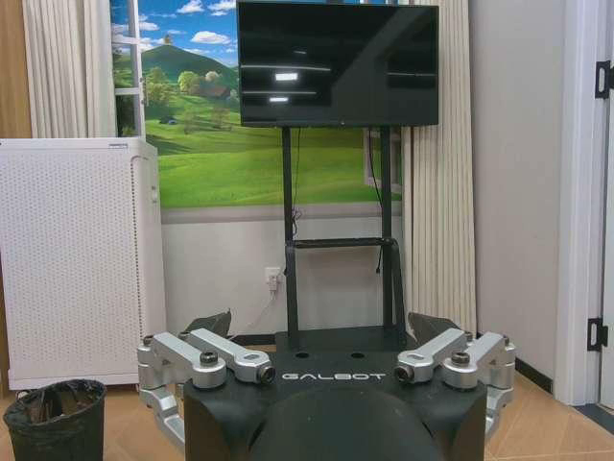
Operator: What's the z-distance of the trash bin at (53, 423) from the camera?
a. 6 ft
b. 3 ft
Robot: b
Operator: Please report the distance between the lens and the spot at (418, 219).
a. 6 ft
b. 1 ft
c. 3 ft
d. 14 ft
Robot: a
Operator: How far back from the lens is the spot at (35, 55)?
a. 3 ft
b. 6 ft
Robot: b
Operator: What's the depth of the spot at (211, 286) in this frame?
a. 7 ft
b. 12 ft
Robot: a
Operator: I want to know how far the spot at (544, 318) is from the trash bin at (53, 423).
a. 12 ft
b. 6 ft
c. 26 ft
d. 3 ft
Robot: b
